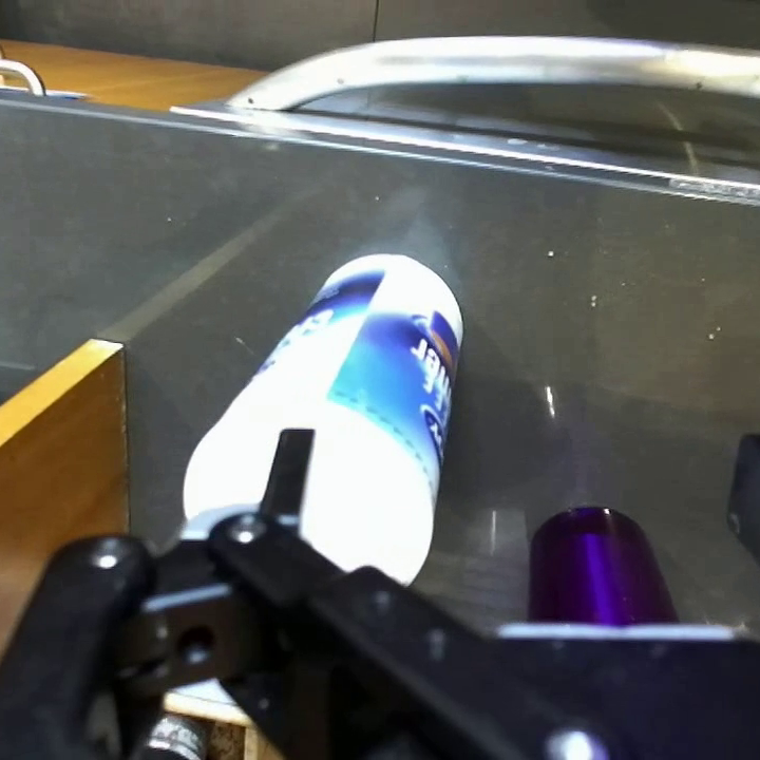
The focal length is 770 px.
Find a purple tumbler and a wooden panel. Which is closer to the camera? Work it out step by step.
Purple tumbler: pixel (600, 570), depth ≈ 37.5 cm
Wooden panel: pixel (15, 508), depth ≈ 34.0 cm
Compare the depths: 34.0 < 37.5
Closer: wooden panel
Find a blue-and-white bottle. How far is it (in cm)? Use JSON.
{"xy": [364, 416], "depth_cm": 22.6}
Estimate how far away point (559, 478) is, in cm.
41.7
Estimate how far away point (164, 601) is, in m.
0.110
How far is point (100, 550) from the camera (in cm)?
10.6
